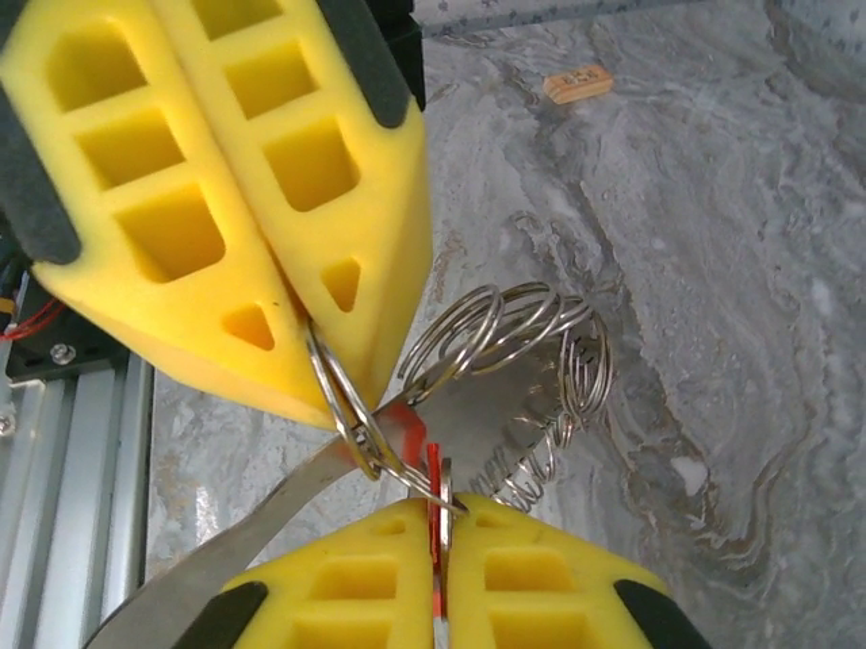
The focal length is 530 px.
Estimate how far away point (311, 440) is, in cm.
30.5
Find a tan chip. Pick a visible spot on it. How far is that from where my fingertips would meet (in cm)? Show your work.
Where the fingertips would meet: at (440, 525), depth ≈ 9.3 cm
Tan chip: at (575, 84), depth ≈ 50.3 cm
Forward = object depth − fingertip depth = 50.3 − 9.3 = 41.0 cm
Right of the fingertips ≈ 13.4 cm
Down from the fingertips ≈ -26.6 cm
Straight-line distance = √(forward² + right² + down²) = √(41.0² + 13.4² + (-26.6)²) = 50.7 cm
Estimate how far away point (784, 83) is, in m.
0.531
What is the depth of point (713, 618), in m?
0.250
